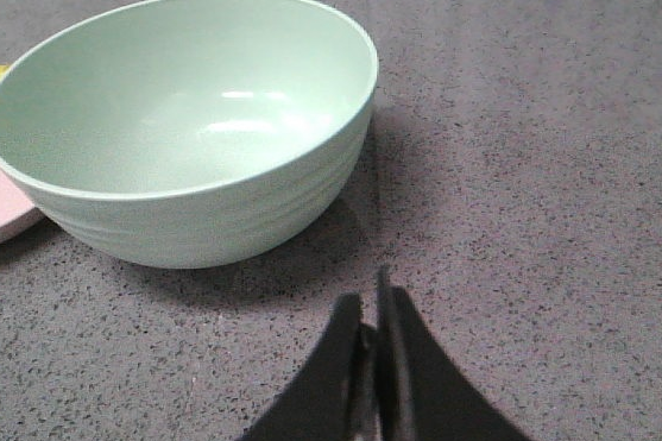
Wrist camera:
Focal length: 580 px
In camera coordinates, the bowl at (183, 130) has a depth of 15 in.
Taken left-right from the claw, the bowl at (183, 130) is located 5 in to the left.
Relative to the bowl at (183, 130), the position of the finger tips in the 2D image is lower.
